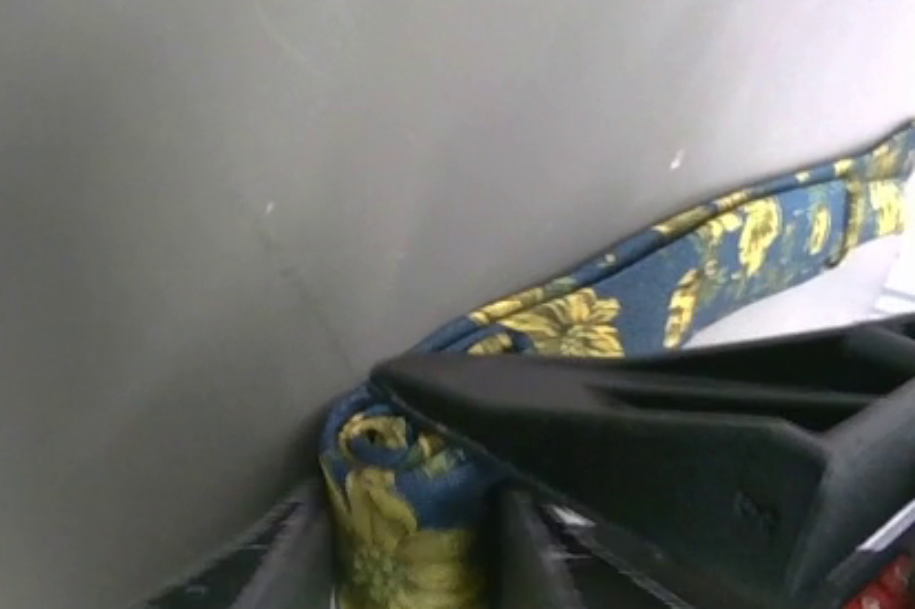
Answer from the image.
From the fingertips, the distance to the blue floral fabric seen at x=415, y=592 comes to 23 millimeters.
